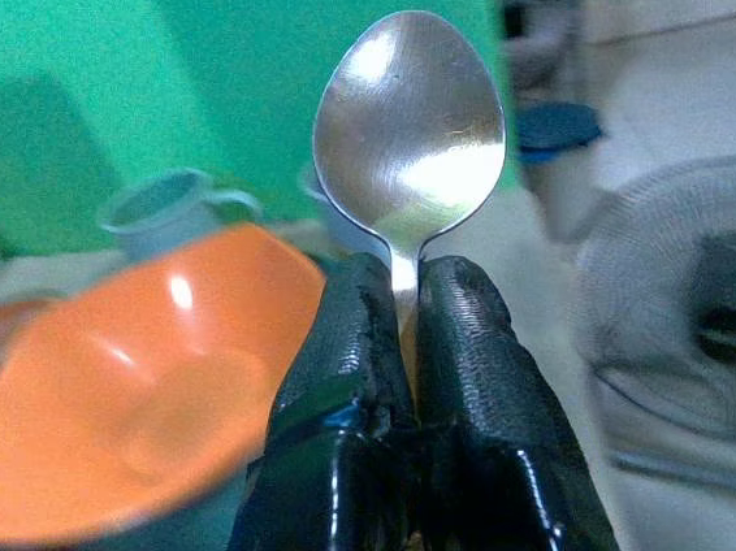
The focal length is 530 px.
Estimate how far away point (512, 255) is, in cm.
34.3
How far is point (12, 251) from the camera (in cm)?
55.5
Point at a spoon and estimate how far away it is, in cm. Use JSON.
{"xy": [408, 137], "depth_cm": 11.9}
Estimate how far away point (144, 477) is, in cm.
26.9
